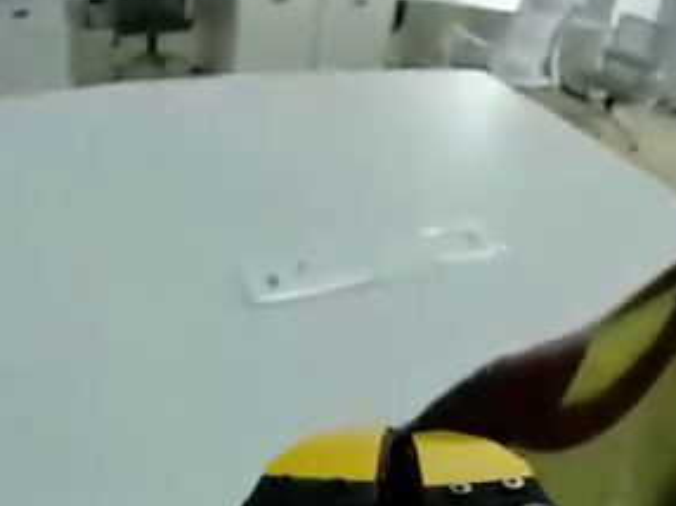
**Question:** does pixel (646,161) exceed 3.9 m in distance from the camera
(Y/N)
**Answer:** N

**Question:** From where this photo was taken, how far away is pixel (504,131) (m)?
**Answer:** 0.839 m, roughly.

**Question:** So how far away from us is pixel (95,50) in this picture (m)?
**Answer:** 2.702 m from the camera.

